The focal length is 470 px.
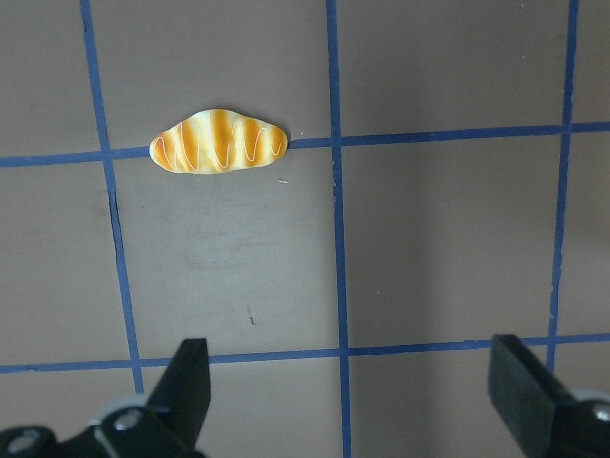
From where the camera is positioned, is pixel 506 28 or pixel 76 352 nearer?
pixel 506 28

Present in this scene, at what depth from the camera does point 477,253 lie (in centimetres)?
51.0

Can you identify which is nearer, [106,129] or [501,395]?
[501,395]

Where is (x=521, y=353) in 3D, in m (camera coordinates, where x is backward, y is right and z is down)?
(-0.127, 0.060, 0.034)

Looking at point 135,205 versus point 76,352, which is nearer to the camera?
point 135,205

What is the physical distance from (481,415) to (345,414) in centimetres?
16.3

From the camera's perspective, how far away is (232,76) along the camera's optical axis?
47.2cm

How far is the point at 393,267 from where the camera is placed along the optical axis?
51.4 centimetres

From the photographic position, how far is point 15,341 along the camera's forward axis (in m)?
0.539

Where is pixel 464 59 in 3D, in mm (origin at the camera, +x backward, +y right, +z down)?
(-466, 160, -170)

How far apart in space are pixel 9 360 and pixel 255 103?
0.408 metres

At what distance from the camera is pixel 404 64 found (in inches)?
18.40

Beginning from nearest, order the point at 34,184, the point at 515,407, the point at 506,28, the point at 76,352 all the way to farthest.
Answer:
the point at 515,407 → the point at 506,28 → the point at 34,184 → the point at 76,352

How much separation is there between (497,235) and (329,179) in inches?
7.62

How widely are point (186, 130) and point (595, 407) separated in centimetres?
42.5

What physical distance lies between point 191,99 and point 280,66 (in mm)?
96

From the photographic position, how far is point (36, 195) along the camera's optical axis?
0.501m

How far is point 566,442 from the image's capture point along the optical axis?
0.296ft

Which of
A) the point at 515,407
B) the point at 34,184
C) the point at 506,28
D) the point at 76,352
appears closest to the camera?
the point at 515,407

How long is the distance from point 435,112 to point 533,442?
409 mm

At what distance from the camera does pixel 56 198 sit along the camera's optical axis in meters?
0.502

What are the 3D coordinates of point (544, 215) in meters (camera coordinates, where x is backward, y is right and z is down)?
(-0.499, 0.259, -0.015)

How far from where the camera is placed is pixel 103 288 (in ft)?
1.718
